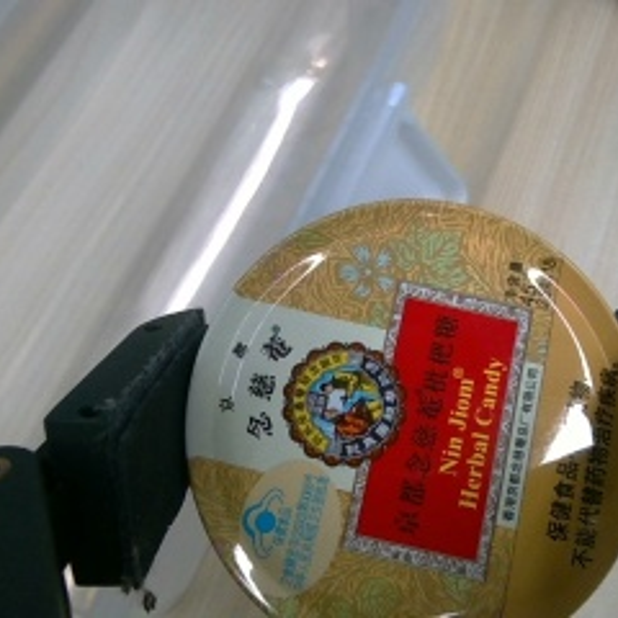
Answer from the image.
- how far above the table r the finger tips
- The fingertips are 11.8 centimeters off the table.
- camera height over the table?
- The lens's height over the table is 22.9 centimeters.
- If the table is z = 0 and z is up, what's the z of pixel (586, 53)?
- Measured up from the table, pixel (586, 53) is at 0.0 centimeters.
